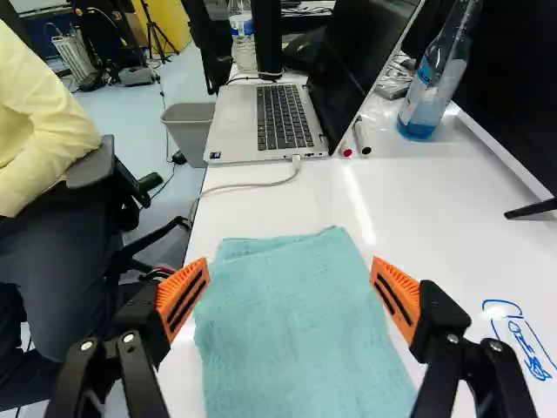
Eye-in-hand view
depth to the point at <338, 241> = 26.4 cm
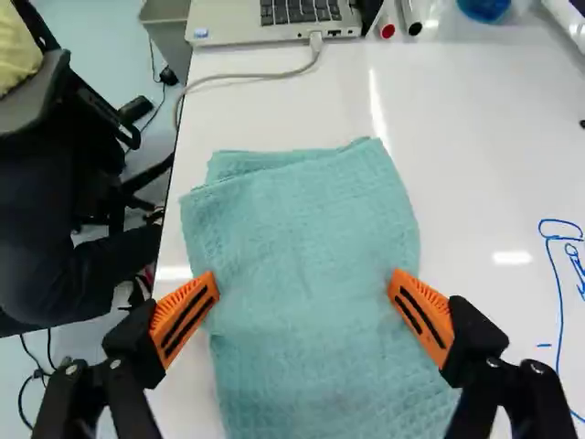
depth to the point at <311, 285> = 16.2 cm
